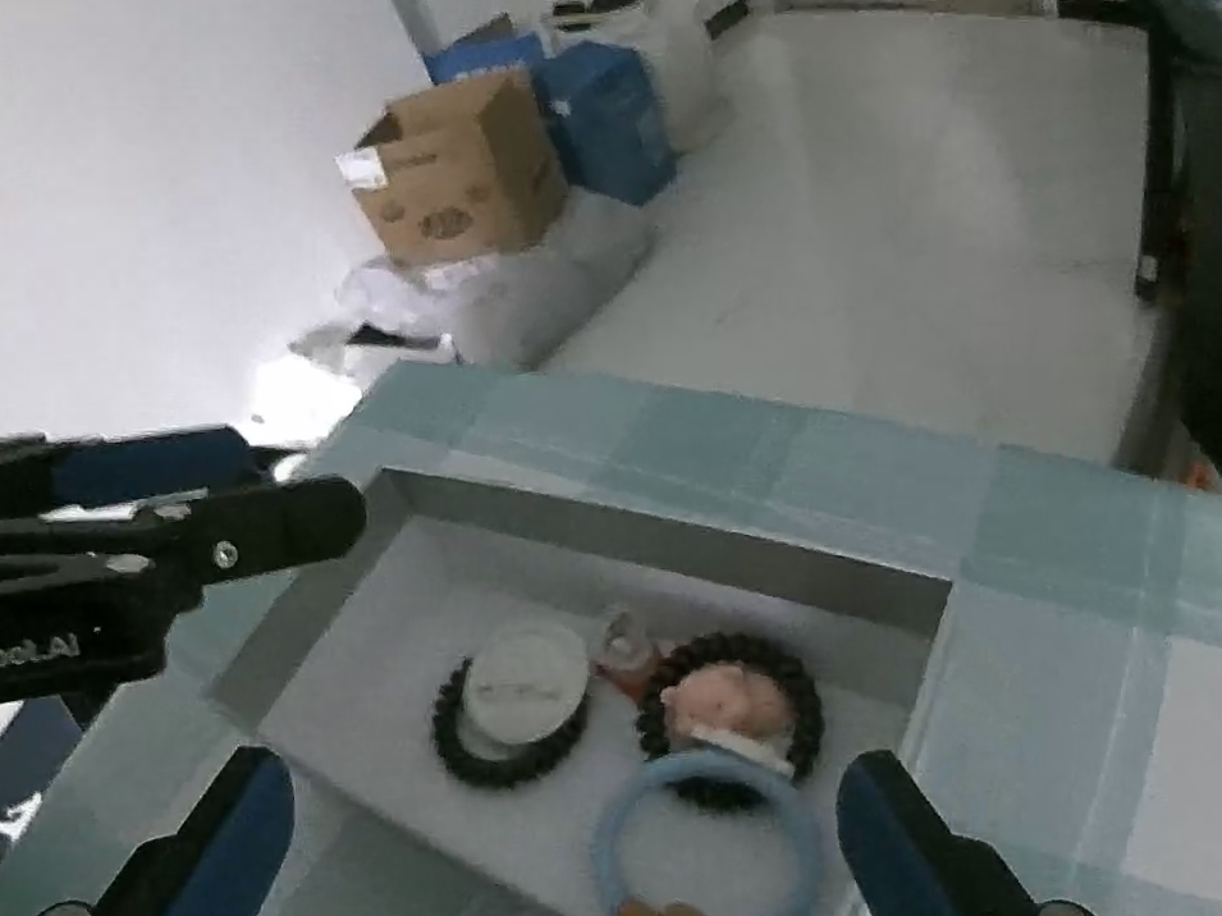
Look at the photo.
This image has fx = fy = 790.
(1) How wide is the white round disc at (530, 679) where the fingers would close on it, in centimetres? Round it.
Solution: About 4 centimetres.
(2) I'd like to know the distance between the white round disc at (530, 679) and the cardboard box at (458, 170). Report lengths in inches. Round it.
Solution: About 37 inches.
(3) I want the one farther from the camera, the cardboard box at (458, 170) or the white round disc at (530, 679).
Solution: The cardboard box.
